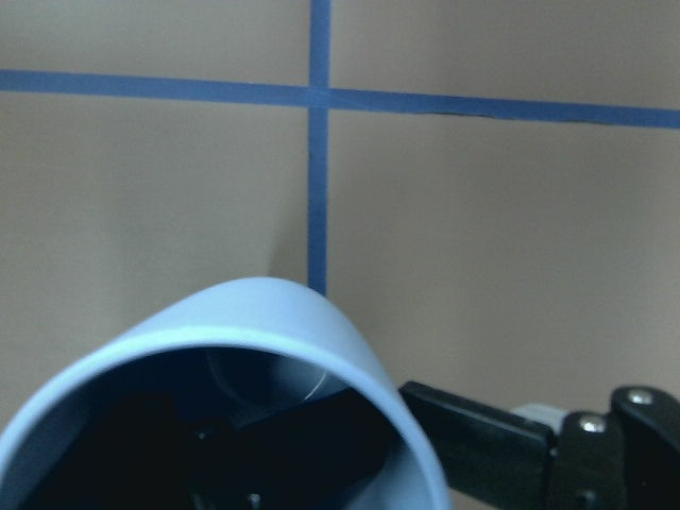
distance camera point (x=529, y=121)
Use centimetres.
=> The depth is 25.0 centimetres.
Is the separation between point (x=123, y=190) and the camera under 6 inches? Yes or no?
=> No.
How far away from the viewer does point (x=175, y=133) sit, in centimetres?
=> Point (x=175, y=133) sits about 23.8 centimetres away.
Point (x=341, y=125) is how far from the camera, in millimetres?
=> Somewhere near 244 millimetres.
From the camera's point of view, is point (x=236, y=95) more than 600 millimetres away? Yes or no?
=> No.
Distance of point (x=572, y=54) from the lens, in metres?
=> Depth: 0.248 metres.
